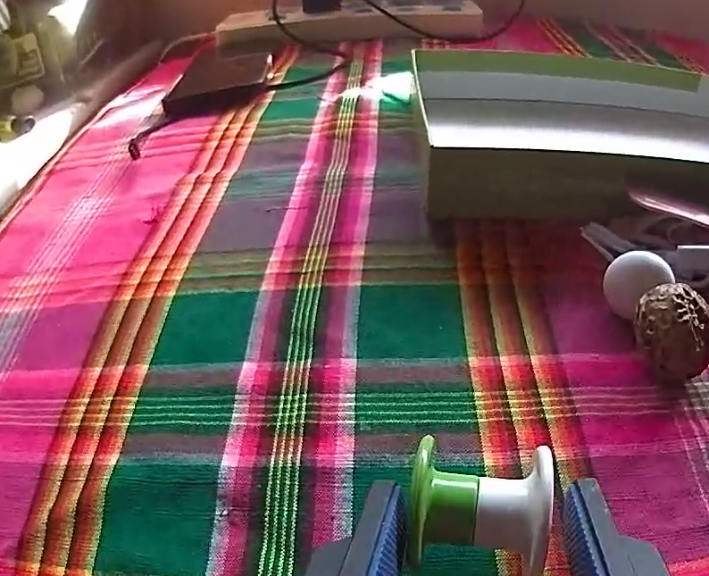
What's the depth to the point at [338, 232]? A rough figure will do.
The camera sees the point at [338, 232] at a depth of 24 centimeters.

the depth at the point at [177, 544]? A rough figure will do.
Looking through the camera, the point at [177, 544] is about 13 centimeters away.

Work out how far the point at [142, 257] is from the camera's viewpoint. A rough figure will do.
The point at [142, 257] sits 24 centimeters from the camera.

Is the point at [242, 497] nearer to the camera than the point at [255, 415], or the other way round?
In this photo, of the point at [255, 415] and the point at [242, 497], the one closer to the camera is the point at [242, 497].

